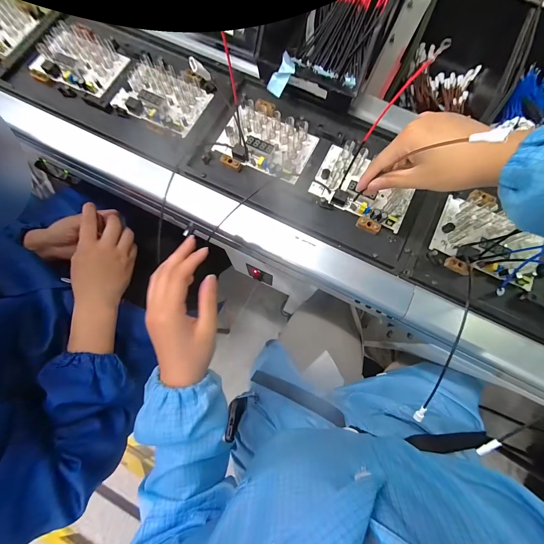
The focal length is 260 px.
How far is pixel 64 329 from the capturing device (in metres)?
0.405

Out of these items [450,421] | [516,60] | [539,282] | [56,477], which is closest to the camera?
[56,477]

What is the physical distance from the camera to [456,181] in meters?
0.234

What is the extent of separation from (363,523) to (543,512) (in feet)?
0.442

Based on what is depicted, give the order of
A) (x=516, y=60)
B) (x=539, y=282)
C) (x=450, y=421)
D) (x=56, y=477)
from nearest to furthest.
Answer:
(x=56, y=477) → (x=539, y=282) → (x=516, y=60) → (x=450, y=421)

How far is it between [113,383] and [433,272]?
0.461 metres

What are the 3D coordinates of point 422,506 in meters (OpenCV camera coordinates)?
(0.114, 0.178, 0.197)

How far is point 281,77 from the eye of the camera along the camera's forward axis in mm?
356

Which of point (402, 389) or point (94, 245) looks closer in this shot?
point (94, 245)

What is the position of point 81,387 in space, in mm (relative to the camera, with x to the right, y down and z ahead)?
(-244, 148, 334)

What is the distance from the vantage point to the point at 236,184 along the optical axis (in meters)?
0.381

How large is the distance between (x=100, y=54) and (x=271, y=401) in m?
0.653

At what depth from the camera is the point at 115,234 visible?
0.415 meters

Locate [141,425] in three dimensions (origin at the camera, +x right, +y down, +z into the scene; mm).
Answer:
(-132, 155, 263)

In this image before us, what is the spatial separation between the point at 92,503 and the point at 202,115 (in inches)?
53.95

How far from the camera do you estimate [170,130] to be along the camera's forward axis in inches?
15.41

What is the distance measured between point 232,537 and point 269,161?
401 millimetres

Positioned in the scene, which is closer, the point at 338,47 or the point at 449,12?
the point at 338,47

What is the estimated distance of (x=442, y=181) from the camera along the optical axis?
241 millimetres

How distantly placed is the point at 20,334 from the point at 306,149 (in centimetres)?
47.9

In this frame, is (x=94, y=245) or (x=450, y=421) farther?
(x=450, y=421)

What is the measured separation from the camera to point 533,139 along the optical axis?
18.4 centimetres

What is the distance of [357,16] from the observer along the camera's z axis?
375 mm
